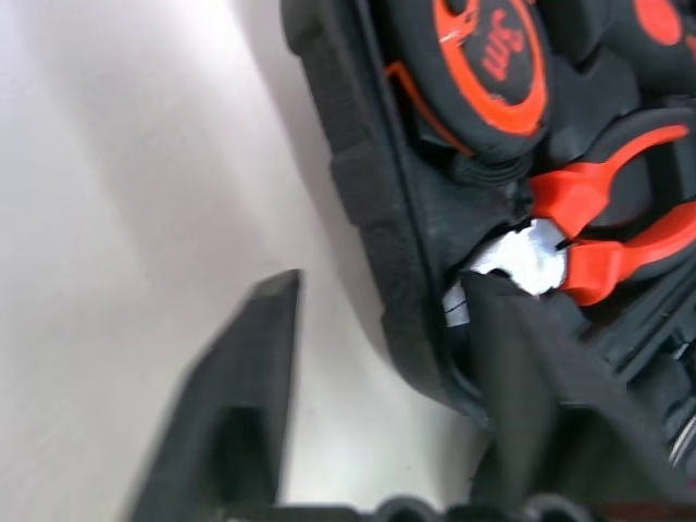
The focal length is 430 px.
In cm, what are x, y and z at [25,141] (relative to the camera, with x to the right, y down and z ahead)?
(-6.8, -2.6, 9.0)

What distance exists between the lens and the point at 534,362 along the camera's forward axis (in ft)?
0.229

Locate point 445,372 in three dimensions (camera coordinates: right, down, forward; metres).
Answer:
(0.024, 0.026, 0.102)

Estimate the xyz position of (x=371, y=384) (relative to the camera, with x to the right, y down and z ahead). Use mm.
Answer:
(8, 35, 126)

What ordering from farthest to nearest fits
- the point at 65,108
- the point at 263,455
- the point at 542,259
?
the point at 542,259 > the point at 65,108 > the point at 263,455

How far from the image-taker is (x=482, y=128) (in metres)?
0.097

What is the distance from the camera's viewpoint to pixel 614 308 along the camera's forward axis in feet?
0.461

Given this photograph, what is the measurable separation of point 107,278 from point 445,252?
3.09 inches

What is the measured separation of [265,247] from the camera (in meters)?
0.113

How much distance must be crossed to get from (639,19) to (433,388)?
13.6 centimetres

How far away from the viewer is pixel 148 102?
0.338ft

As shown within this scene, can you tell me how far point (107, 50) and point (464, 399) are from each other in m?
0.119

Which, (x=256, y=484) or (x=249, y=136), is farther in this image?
(x=249, y=136)

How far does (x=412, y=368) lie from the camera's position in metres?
0.108

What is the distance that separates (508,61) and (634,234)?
0.284 ft

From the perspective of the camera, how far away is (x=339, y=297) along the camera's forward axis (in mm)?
123

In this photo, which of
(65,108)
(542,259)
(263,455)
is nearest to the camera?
(263,455)

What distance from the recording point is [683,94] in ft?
0.508

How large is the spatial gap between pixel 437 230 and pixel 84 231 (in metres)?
0.080

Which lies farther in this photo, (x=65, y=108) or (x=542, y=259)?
(x=542, y=259)

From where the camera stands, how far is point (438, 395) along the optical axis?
0.107 m

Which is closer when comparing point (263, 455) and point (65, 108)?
point (263, 455)
